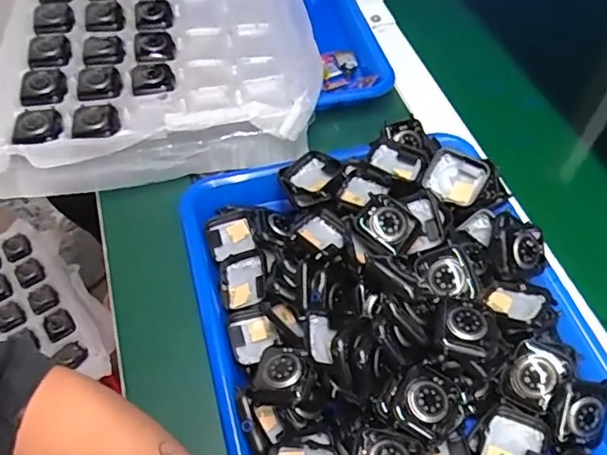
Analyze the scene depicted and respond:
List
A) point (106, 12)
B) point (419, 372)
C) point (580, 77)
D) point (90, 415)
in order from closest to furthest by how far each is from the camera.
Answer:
point (90, 415)
point (419, 372)
point (106, 12)
point (580, 77)

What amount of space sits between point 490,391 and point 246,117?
28.1 cm

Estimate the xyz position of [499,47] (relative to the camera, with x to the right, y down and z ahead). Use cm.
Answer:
(27.1, -24.4, 78.4)

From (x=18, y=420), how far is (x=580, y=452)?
32.9 cm

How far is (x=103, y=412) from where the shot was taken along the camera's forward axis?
0.962 feet

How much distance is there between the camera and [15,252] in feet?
2.603

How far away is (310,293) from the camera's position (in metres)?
0.357

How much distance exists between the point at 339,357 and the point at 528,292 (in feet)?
0.467

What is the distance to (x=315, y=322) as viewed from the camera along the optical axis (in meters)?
0.332

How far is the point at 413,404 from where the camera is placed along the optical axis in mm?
307

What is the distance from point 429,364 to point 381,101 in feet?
0.926

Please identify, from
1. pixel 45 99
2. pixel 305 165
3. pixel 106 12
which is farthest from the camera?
pixel 106 12

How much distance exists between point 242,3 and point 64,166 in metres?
0.270

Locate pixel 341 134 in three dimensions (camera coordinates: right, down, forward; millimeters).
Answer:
(36, -85, 520)

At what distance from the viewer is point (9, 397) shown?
0.993 ft

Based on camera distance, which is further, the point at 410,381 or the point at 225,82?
the point at 225,82

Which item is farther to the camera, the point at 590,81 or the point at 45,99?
the point at 590,81

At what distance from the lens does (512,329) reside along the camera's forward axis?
350 mm

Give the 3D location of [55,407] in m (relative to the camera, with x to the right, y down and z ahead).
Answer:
(-0.142, 0.103, 0.299)

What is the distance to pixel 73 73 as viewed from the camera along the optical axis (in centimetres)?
51.2

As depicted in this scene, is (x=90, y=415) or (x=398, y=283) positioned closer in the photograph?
(x=90, y=415)

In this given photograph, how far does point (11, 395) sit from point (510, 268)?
1.057ft

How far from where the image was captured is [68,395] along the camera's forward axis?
1.012 ft
